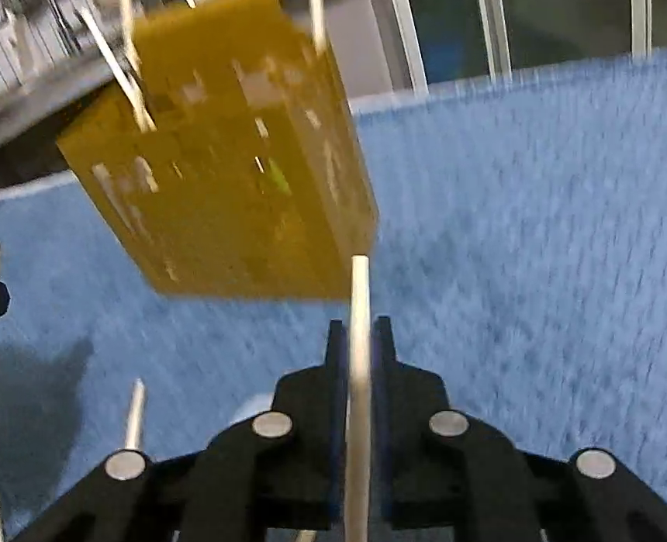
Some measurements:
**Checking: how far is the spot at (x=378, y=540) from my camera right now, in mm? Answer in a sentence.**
In camera coordinates, the spot at (x=378, y=540) has a depth of 179 mm.

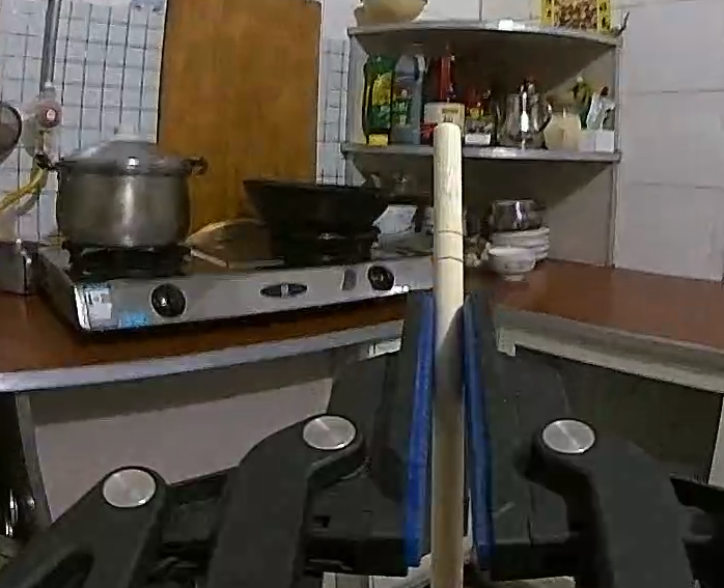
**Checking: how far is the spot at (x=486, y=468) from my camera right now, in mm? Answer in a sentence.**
In camera coordinates, the spot at (x=486, y=468) has a depth of 78 mm.

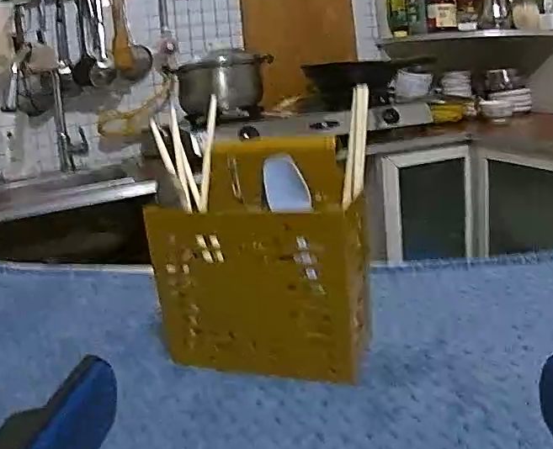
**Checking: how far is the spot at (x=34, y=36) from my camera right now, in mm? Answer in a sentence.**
In camera coordinates, the spot at (x=34, y=36) has a depth of 1467 mm.

